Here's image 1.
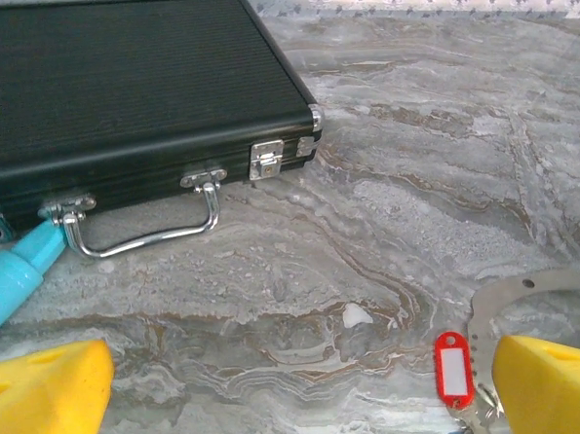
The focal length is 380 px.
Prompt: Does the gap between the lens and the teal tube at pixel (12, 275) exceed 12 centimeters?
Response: Yes

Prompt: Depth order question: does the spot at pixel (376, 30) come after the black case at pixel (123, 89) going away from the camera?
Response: Yes

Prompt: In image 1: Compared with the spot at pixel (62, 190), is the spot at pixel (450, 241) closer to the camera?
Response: No

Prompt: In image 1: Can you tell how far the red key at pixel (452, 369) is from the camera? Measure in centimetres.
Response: 25.9 centimeters

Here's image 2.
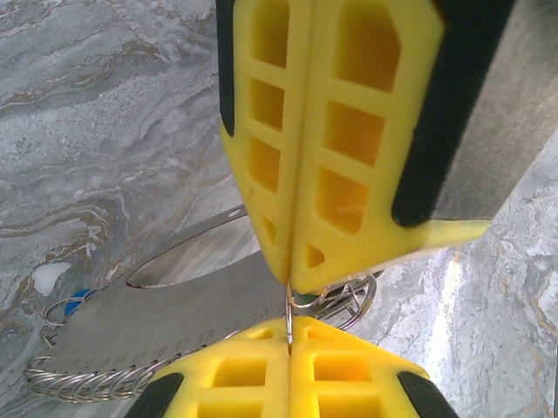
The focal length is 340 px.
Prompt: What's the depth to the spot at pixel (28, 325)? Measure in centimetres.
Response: 19.2 centimeters

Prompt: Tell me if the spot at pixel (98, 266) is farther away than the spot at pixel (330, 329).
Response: Yes

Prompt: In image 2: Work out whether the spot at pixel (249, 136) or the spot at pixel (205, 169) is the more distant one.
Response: The spot at pixel (205, 169)

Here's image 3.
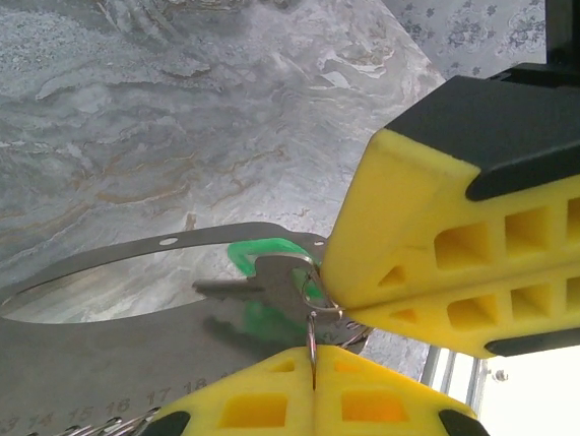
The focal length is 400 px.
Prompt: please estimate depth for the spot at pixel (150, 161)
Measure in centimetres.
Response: 23.5 centimeters

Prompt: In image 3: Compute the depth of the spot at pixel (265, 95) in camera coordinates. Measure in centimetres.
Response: 31.9 centimeters

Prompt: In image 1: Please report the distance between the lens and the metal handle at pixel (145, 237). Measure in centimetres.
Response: 27.7 centimeters

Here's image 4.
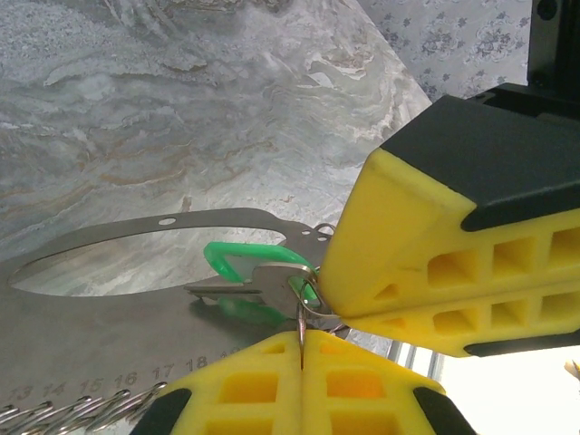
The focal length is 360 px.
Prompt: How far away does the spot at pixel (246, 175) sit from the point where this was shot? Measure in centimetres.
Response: 26.6 centimeters

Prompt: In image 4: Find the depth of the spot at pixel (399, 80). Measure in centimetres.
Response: 51.5 centimeters

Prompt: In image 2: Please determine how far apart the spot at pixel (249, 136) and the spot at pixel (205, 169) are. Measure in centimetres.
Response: 18.0 centimeters

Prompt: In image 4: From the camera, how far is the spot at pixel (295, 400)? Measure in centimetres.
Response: 6.0 centimeters

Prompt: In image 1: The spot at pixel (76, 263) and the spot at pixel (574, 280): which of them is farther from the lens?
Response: The spot at pixel (574, 280)

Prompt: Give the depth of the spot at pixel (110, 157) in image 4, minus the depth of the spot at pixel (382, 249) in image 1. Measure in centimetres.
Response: -10.4 centimeters

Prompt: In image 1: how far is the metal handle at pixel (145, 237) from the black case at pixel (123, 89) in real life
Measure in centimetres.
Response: 11.3 centimeters

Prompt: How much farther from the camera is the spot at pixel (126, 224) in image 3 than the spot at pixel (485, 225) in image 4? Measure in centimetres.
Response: 14.6 centimeters

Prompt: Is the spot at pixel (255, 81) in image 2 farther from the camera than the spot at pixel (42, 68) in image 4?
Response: No

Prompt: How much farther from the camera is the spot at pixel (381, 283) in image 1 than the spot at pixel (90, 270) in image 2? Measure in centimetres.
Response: 8.4 centimeters

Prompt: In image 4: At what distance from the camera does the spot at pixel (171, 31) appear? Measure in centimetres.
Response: 27.1 centimeters

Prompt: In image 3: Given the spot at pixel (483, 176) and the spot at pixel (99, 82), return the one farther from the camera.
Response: The spot at pixel (99, 82)

